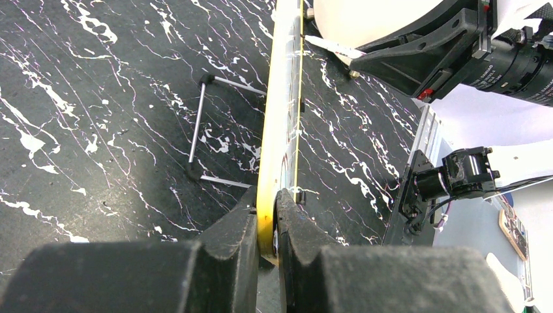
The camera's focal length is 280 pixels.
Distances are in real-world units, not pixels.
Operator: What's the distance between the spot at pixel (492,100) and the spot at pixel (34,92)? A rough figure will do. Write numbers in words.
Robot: ninety centimetres
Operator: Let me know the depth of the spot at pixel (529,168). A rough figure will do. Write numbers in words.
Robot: forty-six centimetres
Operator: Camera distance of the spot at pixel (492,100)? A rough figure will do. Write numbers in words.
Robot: seventy centimetres
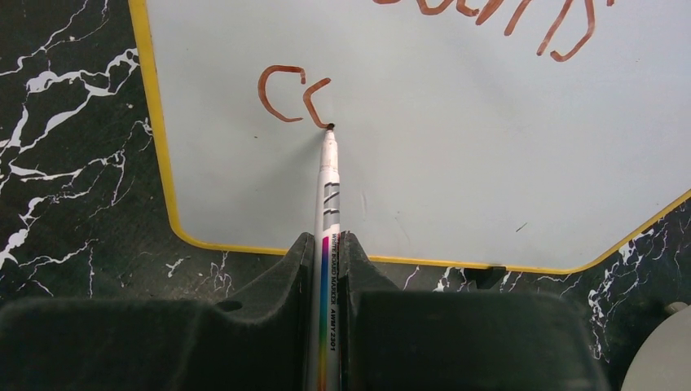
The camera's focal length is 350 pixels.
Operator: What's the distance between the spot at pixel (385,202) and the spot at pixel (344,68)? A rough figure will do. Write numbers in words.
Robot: ten centimetres
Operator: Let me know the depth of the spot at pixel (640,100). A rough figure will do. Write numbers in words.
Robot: eighteen centimetres
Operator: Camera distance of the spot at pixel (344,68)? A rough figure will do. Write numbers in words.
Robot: sixteen centimetres
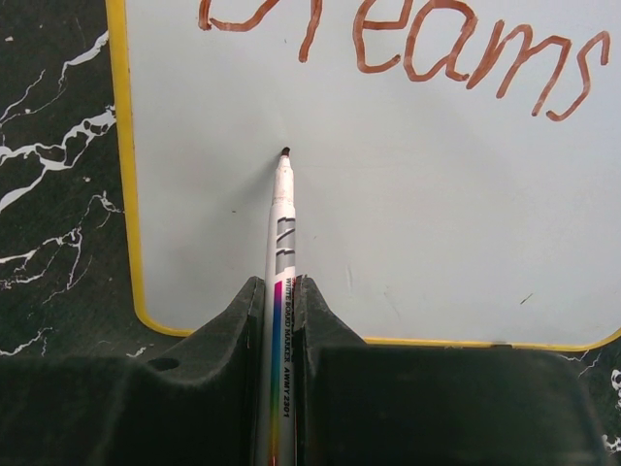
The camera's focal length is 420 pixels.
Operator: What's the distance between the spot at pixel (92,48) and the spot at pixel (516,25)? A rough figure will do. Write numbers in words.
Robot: twenty-eight centimetres
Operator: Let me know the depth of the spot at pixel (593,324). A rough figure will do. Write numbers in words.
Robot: thirty-one centimetres
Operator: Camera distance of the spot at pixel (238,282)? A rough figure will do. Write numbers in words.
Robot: twenty-four centimetres
